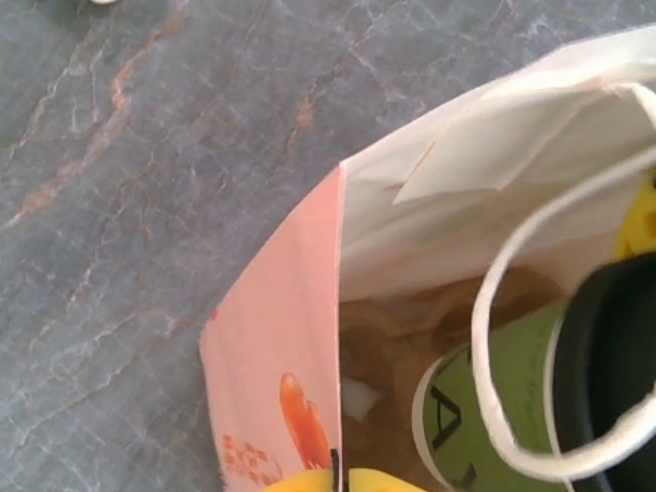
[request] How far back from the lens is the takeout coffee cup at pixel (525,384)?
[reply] 6.0 inches.
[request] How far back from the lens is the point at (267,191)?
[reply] 14.3 inches.
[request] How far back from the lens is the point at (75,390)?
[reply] 12.0 inches.
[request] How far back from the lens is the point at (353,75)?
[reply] 15.8 inches.
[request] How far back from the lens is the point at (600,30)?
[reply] 18.6 inches.
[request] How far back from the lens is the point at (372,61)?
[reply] 16.1 inches.
